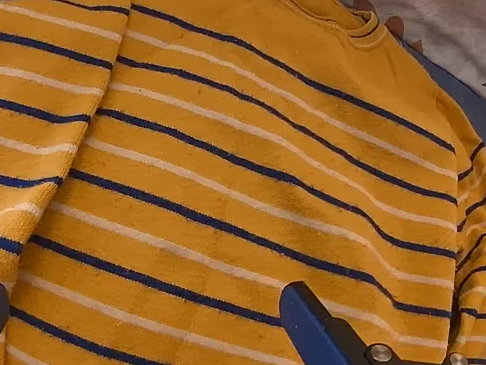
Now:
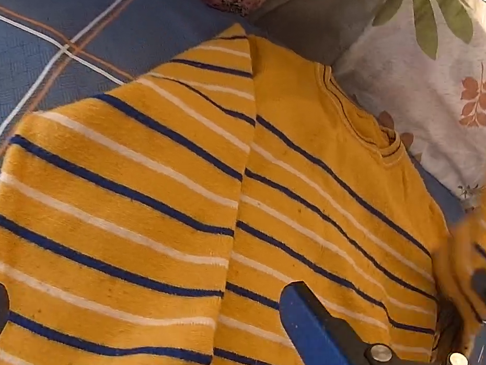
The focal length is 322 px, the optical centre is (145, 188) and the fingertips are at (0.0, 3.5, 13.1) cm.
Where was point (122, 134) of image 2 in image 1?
out of view
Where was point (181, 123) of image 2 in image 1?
[31, 29]
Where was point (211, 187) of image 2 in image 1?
[68, 79]
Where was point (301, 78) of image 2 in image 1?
out of view
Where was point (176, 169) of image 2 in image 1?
[26, 69]
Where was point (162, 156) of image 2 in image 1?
[11, 61]
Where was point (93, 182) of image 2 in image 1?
out of view
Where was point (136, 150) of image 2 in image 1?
out of view
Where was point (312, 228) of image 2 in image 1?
[221, 110]
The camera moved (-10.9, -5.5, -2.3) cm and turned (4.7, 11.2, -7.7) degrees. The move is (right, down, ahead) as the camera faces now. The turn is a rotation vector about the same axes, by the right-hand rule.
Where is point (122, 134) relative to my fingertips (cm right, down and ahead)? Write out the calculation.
Match in image 1: out of view, so can't triangulate
Depth ≈ 17.1 cm
Right of the camera = (x − centre x) × depth / focal length = (122 − 145) × 17.1 / 322 = -1.2 cm
Down from the camera = (y − centre y) × depth / focal length = (134 − 188) × 17.1 / 322 = -2.9 cm
Offset = (right, down, depth) − fingertips = (-1.2, -2.9, 17.1) − (0.0, 3.5, 13.1) = (-1.2, -6.4, 4.0) cm
Between the fingers? no
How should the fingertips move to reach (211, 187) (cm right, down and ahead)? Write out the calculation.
Match in image 1: (68, 79)
Lens distortion: small
With the camera's turn undone = (68, 79) rotated by (-4.7, -11.2, 7.7) degrees = (15, 88)
Parallax in x = 15 − 211 = -196 px
Pixels from centre = 15 − 145 = -130 px
Depth = (focal length × move right − pixels from centre × move ahead) / parallax = (322 × (-10.9) − (-130) × (-2.3)) / (-196) = (-3509.8 − 299) / (-196) = -3808.8 / (-196) = 19.4 cm
Right of the camera = (x − centre x) × depth / focal length = (211 − 145) × 19.4 / 322 = 4.0 cm
Down from the camera = (y − centre y) × depth / focal length = (187 − 188) × 19.4 / 322 = -0.1 cm
Offset = (right, down, depth) − fingertips = (4.0, -0.1, 19.4) − (0.0, 3.5, 13.1) = (4.0, -3.6, 6.3) cm
Between the fingers? no
